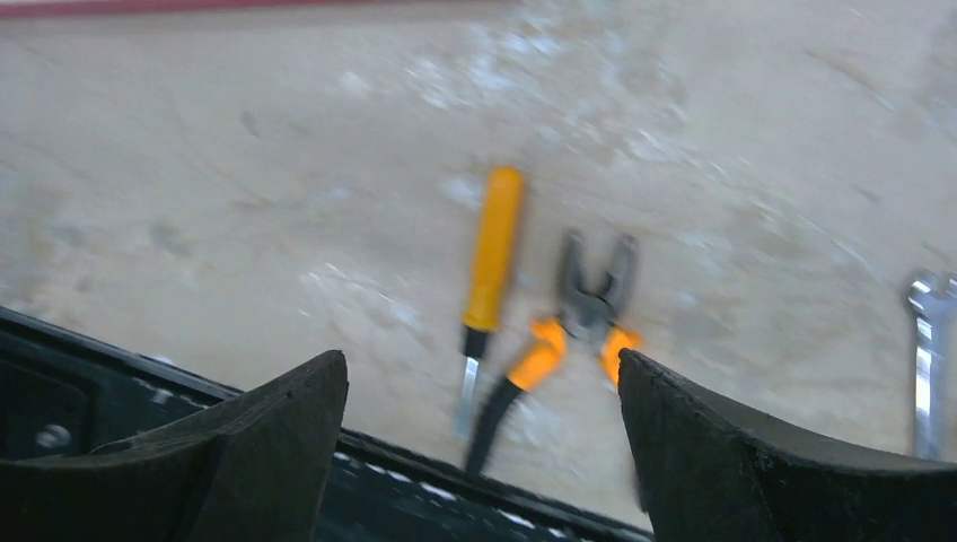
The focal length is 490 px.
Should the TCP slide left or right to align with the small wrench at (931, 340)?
Right

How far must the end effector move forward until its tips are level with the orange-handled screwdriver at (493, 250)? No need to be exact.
Around 8 centimeters

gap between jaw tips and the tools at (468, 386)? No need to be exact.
Around 10 centimeters

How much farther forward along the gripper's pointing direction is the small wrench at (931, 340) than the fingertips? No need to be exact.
Around 4 centimeters

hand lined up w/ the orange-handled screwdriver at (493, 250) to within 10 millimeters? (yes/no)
No

